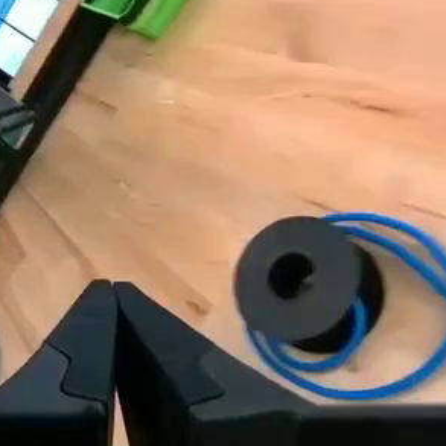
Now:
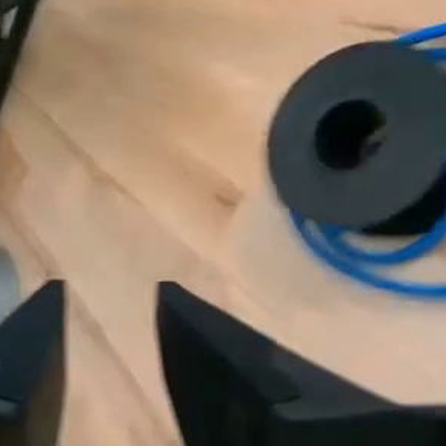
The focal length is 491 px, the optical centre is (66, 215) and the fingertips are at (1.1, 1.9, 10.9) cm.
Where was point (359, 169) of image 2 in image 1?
[296, 300]
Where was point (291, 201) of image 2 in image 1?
[248, 316]
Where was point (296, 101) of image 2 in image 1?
[258, 245]
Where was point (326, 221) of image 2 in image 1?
[270, 334]
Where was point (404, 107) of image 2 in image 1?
[327, 262]
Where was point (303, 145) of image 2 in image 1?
[261, 277]
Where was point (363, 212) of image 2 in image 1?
[295, 330]
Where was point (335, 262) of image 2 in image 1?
[275, 365]
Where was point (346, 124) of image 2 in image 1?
[290, 268]
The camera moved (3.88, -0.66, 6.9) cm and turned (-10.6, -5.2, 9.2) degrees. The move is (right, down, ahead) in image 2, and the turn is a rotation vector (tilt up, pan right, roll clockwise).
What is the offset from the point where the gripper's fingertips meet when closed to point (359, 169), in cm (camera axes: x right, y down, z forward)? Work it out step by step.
Match in image 1: (296, 300)
Lens distortion: small
Without the rotation = (296, 300) rotated by (10.6, 5.2, -9.2) degrees = (355, 168)
Parallax in x = 355 − 359 = -4 px, too small to triangulate
Estimated depth ≈ 17.3 cm
Right of the camera = (x − centre x) × depth ÷ focal length = (359 − 66) × 17.3 ÷ 491 = 10.3 cm
Down from the camera = (y − centre y) × depth ÷ focal length = (169 − 215) × 17.3 ÷ 491 = -1.6 cm
From the fingertips = (right, down, depth) − fingertips = (10.3, -1.6, 17.3) − (1.1, 1.9, 10.9) = (9.2, -3.5, 6.4) cm
Would the fingertips close on that exact spot? no
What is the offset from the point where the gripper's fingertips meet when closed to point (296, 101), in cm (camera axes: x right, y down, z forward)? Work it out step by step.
Match in image 1: (258, 245)
Lens distortion: small, but the shift is too small to rely on once the turn is undone
Estimated depth ≈ 19.8 cm
Right of the camera = (x − centre x) × depth ÷ focal length = (296 − 66) × 19.8 ÷ 491 = 9.3 cm
Down from the camera = (y − centre y) × depth ÷ focal length = (101 − 215) × 19.8 ÷ 491 = -4.6 cm
From the fingertips = (right, down, depth) − fingertips = (9.3, -4.6, 19.8) − (1.1, 1.9, 10.9) = (8.2, -6.5, 8.9) cm
Would the fingertips close on that exact spot? no
